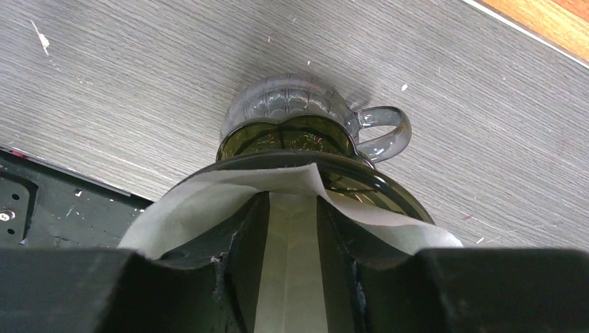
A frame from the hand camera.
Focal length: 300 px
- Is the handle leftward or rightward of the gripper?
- right
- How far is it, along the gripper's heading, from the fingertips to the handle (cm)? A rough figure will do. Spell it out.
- five centimetres
